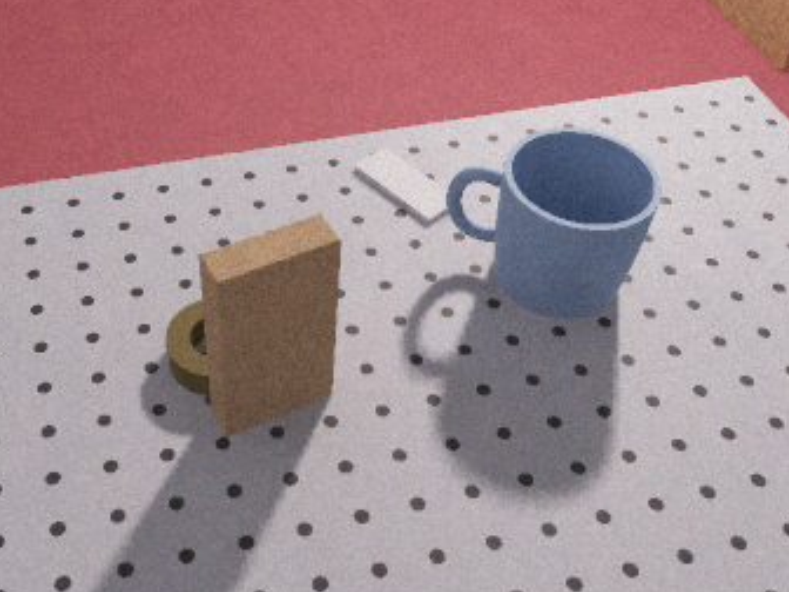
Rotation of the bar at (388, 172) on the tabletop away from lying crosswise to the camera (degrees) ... 45 deg
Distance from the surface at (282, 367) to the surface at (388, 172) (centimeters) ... 22 cm
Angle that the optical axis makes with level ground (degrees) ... 48 deg
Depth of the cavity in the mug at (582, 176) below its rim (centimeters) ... 8 cm
